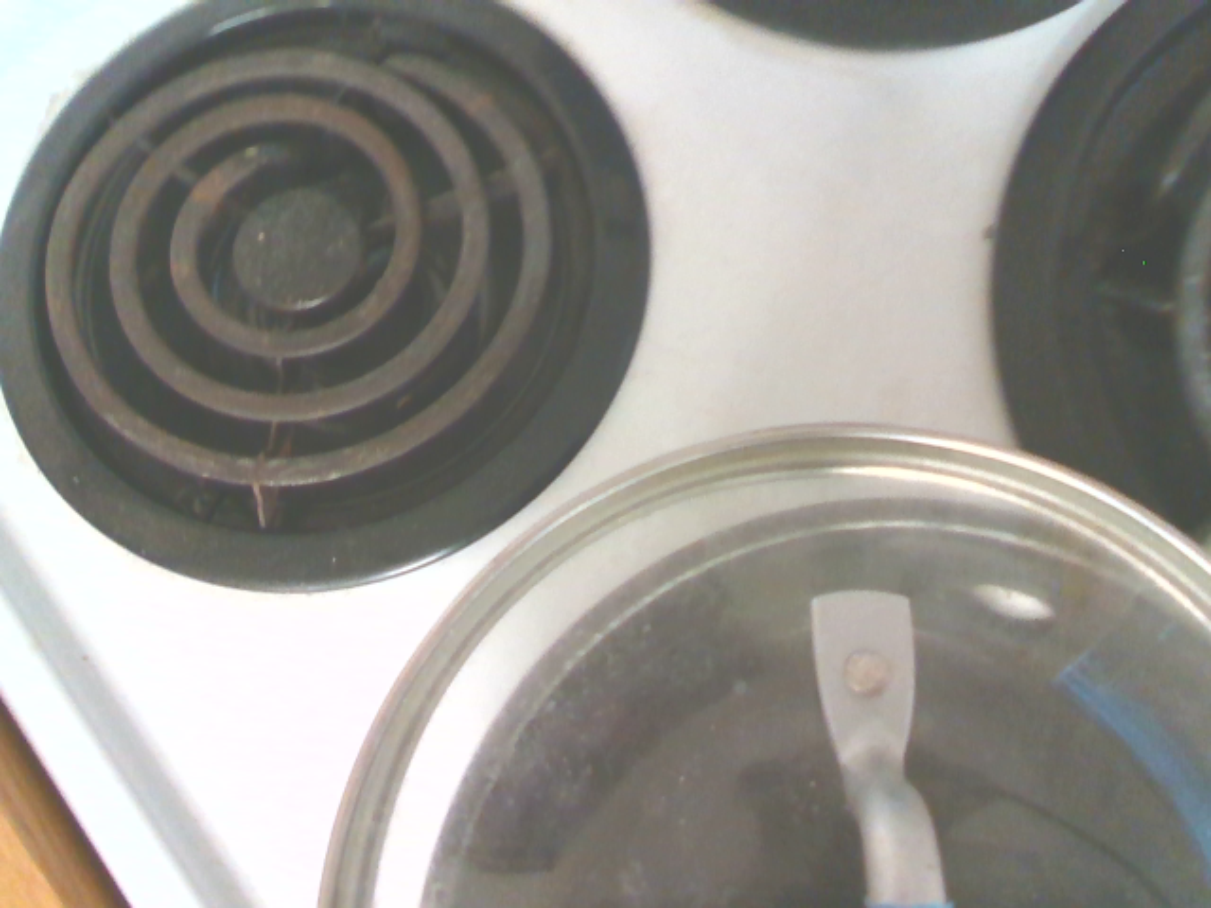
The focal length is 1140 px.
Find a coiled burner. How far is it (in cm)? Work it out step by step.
Position in the image: (326, 279)
Opposite edges: (44, 293), (642, 293)
Apparent size = 642 - 44 = 598 px
True size: about 16.1 cm
Depth = focal length * true size / apparent size = 1140 * 16.1 / 598 = 30.7 cm
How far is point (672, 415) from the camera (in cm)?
29.8
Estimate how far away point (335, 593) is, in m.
0.294
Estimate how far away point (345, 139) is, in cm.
31.8
